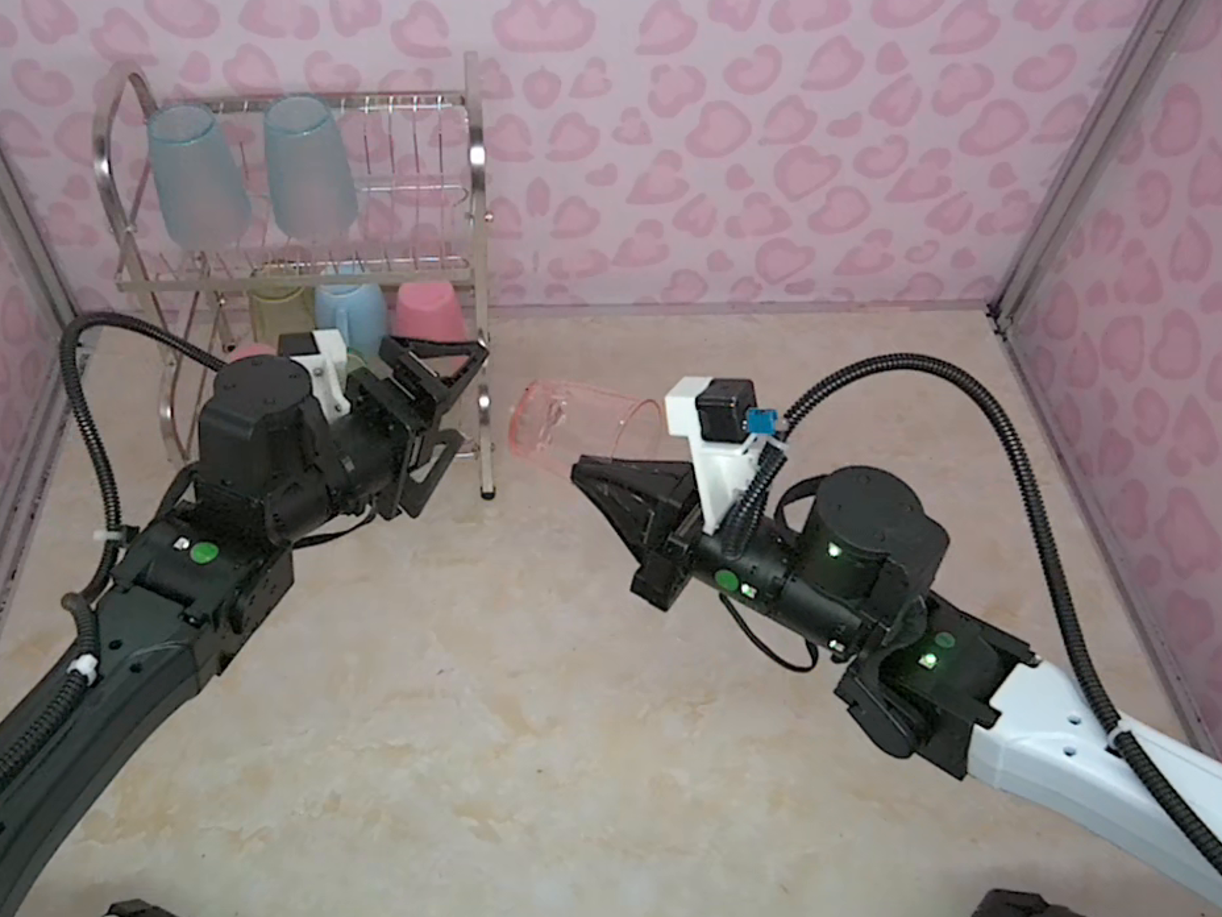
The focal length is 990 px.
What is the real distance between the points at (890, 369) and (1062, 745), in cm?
21.3
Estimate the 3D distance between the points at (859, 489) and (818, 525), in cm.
3.1
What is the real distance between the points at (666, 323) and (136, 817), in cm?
79.2
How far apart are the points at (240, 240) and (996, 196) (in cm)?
85.1
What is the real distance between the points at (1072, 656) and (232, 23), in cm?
88.2
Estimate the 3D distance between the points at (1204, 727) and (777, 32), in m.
0.791
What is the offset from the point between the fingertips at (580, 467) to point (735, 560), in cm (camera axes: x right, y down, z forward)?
8.8, 5.2, -7.4
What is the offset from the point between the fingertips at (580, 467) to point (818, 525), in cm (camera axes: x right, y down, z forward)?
11.8, 2.2, -13.8
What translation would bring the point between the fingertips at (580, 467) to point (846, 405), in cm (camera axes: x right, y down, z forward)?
14.4, -4.3, -10.8
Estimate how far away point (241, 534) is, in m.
0.592
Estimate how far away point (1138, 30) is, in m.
0.977
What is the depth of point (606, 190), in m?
1.129
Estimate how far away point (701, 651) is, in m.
0.947
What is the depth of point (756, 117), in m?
1.066
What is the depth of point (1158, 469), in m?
1.014
